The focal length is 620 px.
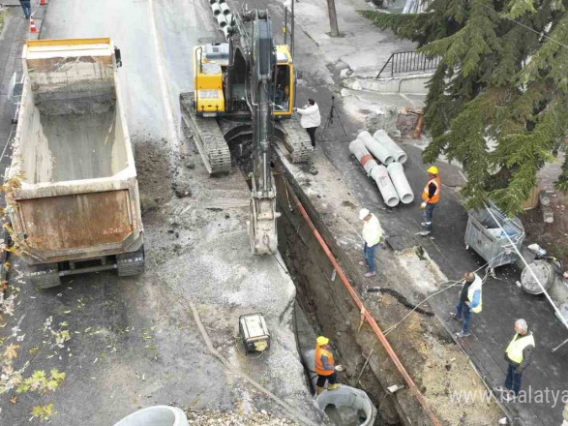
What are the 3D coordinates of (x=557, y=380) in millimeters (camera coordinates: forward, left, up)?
(10659, -4713, -2873)

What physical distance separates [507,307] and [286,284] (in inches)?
172

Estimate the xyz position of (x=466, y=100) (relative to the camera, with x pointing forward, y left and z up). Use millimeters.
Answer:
(13672, -4040, 2490)

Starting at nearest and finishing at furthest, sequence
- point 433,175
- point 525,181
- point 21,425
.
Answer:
point 21,425 → point 525,181 → point 433,175

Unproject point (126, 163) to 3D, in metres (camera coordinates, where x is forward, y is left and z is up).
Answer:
(13.28, 3.39, 1.07)

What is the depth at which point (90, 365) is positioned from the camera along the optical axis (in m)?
10.1

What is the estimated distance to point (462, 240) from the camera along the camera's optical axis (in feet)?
45.6

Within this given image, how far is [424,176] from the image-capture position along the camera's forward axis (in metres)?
16.1

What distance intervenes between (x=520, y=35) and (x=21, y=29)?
18.1m

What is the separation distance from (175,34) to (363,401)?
1653 centimetres

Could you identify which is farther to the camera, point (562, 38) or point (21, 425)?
point (562, 38)

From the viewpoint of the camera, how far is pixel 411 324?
11814mm

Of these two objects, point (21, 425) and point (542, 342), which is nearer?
point (21, 425)

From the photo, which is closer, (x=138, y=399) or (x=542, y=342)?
(x=138, y=399)

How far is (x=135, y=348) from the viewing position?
1049cm

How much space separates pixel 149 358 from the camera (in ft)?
33.8

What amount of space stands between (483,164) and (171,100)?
10255 mm

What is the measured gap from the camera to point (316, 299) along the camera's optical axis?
14.2 m

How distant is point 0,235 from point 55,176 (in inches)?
71.5

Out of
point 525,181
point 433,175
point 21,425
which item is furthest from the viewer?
point 433,175

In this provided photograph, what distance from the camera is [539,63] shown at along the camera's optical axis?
11284 millimetres

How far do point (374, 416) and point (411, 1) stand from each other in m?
18.2

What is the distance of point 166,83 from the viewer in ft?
64.3
